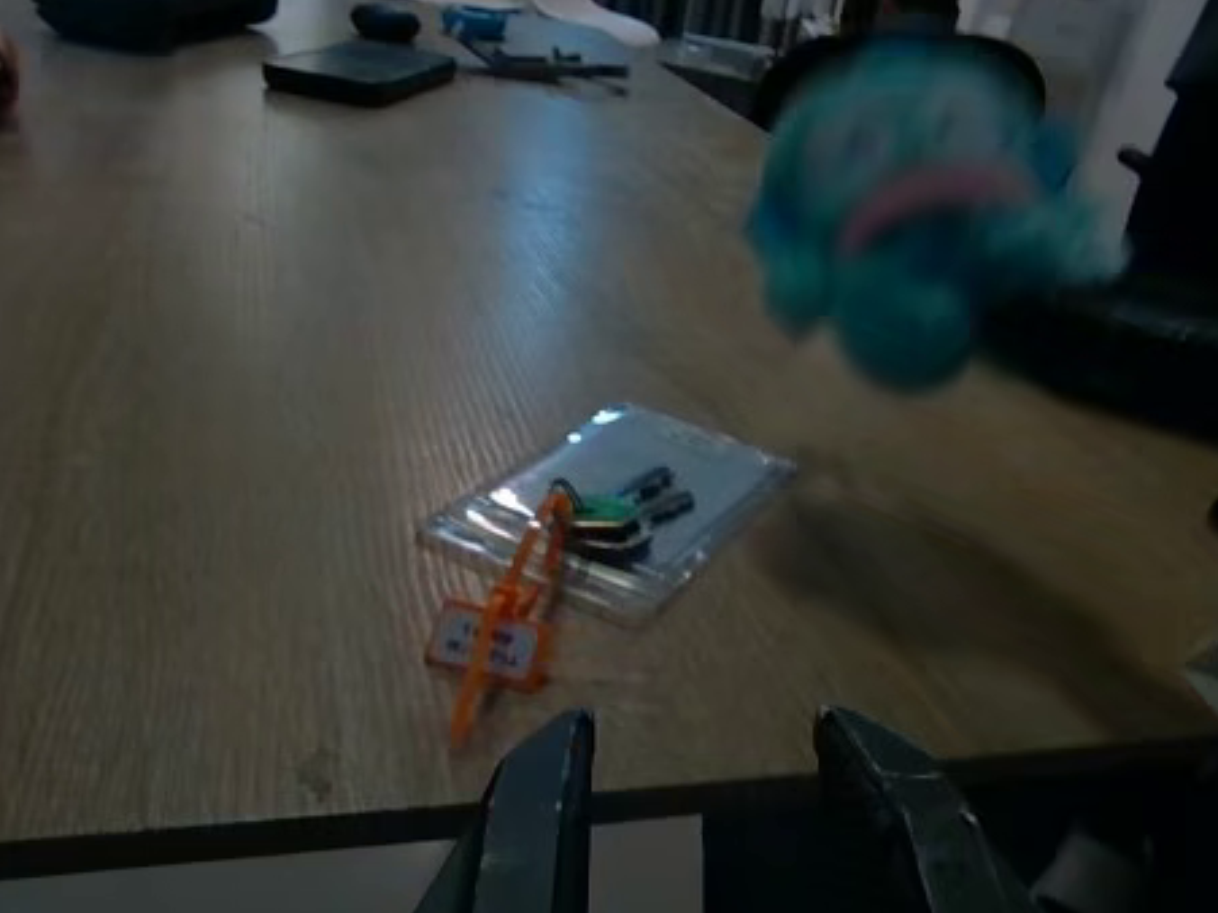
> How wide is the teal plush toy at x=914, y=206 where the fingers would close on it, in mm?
Approx. 83 mm.
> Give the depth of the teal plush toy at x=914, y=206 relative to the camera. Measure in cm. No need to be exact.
Approx. 25 cm.
